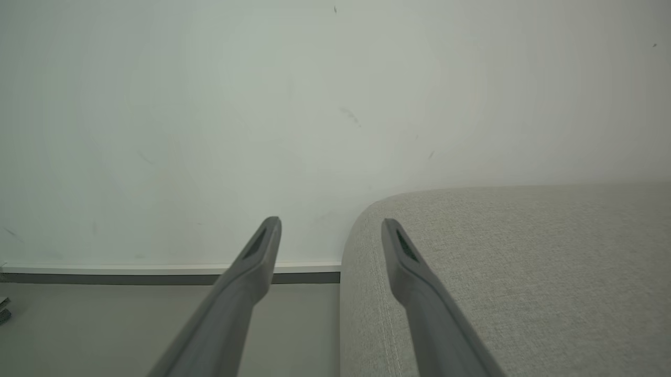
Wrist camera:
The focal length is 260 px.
distance camera the spot at pixel (276,181)
Answer in centimeters.
Answer:
Close to 54.2 cm.
Say which is more distant from the camera: the spot at pixel (201,230) or the spot at pixel (490,253).
Answer:
The spot at pixel (201,230), it's more distant.
Is the spot at pixel (507,57) nearer the camera than the spot at pixel (322,321) is? Write 1 for yes and 0 for no.
Answer:
1
Which is at less depth: the spot at pixel (139,129) or the spot at pixel (367,349)?
Answer:
The spot at pixel (367,349), by the look of it.
Estimate, in the real 3D scene, the distance from the spot at pixel (507,57) to the spot at pixel (322,321). Answer in centimeters.
Answer:
That's roughly 62.5 cm.
